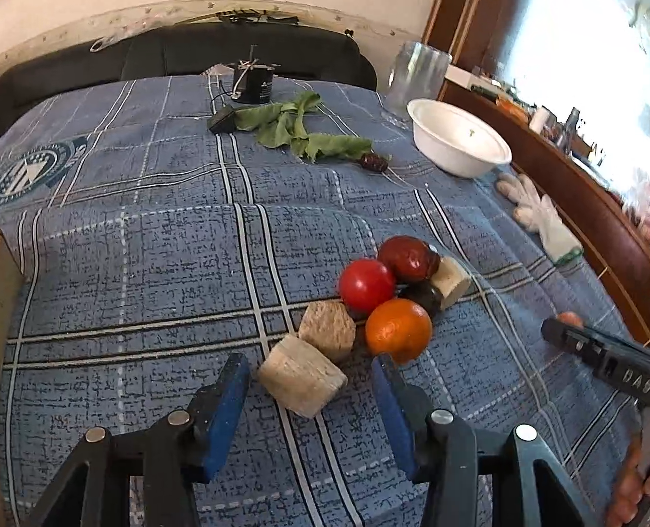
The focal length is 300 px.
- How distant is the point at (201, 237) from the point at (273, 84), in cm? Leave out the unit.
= 39.2
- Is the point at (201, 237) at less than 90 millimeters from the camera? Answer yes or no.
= No.
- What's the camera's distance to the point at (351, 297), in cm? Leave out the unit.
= 14.5
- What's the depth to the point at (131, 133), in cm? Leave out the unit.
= 25.2
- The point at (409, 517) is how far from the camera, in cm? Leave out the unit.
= 8.8
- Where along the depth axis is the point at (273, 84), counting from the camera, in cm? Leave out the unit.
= 42.5
